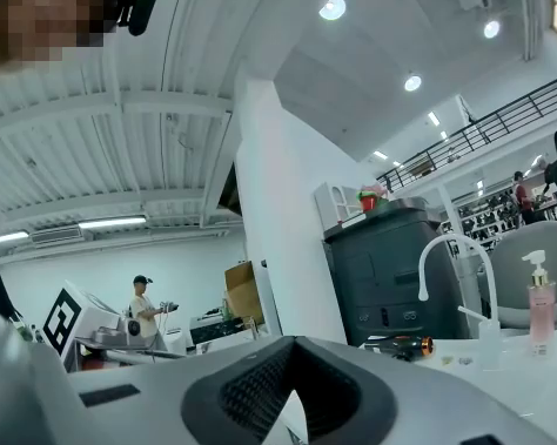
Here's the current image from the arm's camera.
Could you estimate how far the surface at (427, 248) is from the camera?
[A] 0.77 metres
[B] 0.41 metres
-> B
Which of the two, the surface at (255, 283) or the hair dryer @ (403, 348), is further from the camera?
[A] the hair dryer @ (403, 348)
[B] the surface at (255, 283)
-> B
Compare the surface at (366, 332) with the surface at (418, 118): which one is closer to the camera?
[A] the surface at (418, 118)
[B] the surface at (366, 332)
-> B
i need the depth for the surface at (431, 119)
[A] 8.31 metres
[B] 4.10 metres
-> B
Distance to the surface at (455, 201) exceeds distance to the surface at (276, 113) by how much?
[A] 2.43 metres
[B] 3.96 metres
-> A
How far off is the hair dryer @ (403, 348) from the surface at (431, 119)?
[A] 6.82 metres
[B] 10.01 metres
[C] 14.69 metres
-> A
